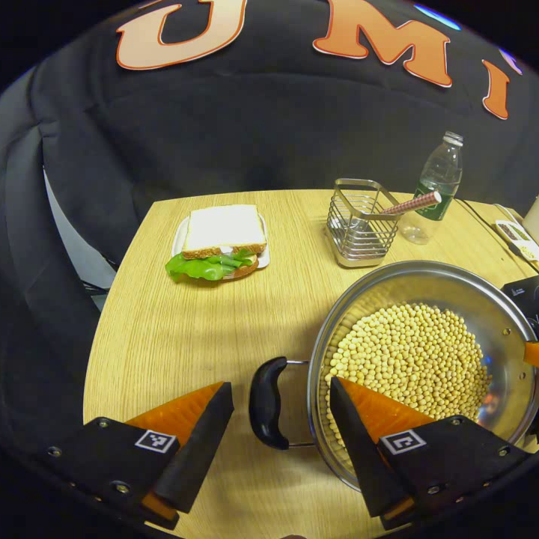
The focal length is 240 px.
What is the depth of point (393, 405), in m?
0.098
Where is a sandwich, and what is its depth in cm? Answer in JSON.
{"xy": [225, 240], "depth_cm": 24.9}
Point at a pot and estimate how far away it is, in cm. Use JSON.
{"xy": [418, 281], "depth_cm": 21.6}
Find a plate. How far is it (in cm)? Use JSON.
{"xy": [265, 260], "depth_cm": 28.2}
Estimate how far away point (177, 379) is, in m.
0.185
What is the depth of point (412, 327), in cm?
21.9
